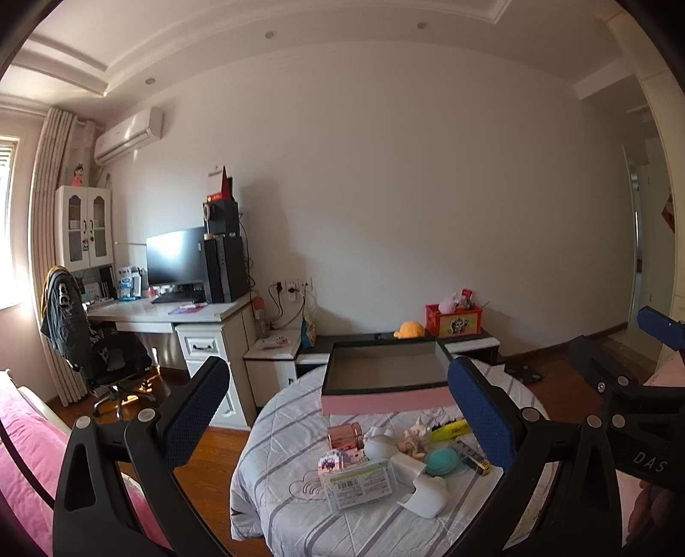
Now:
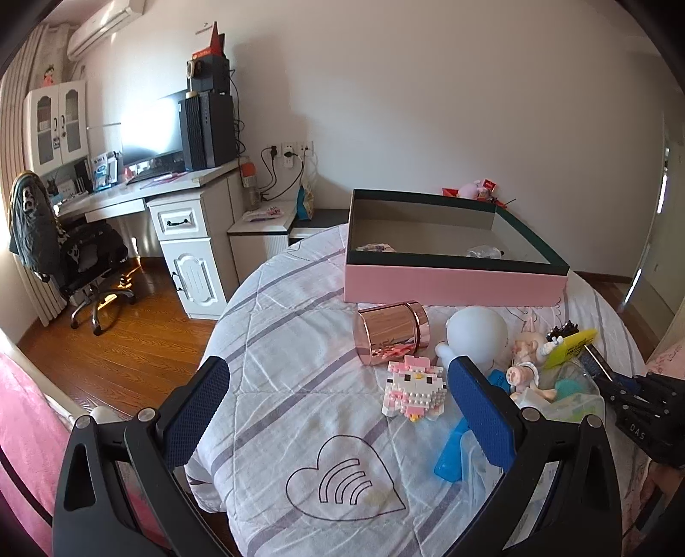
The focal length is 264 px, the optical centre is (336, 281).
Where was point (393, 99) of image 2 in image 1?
[375, 234]
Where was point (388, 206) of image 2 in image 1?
[357, 350]
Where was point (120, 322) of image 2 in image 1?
hidden
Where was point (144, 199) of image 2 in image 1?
[172, 324]
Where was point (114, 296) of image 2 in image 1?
[136, 397]
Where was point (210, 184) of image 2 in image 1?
[229, 318]
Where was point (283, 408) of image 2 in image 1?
[289, 460]
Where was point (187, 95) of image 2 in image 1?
[205, 237]
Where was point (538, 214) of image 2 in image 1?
[518, 305]
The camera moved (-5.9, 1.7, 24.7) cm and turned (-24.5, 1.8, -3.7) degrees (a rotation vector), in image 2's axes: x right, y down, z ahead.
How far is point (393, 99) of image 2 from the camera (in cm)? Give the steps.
In image 1: (375, 234)
Lens distortion: too large to triangulate
Depth: about 109.4 cm
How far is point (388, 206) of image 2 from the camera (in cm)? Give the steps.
In image 1: (357, 350)
Lens distortion: small
With the camera's turn undone = (357, 350) rotated by (24.5, -1.8, 3.7) degrees = (347, 236)
Parallax in x = 347 - 388 = -41 px
Pixels from centre = 347 - 336 = 11 px
Depth = (focal length * move right - pixels from centre * move ahead) / parallax = (264 * (-5.9) - 11 * 24.7) / (-41) = (-1557.6 - 271.7) / (-41) = -1829.3 / (-41) = 44.6 cm
